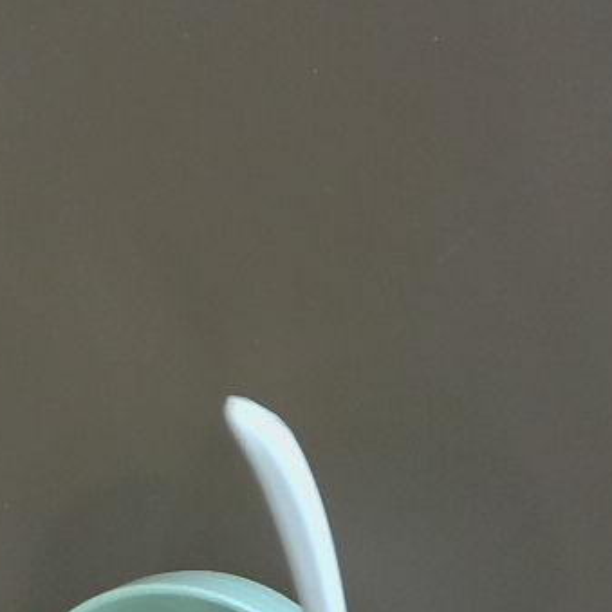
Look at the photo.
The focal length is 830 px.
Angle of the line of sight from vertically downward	16°
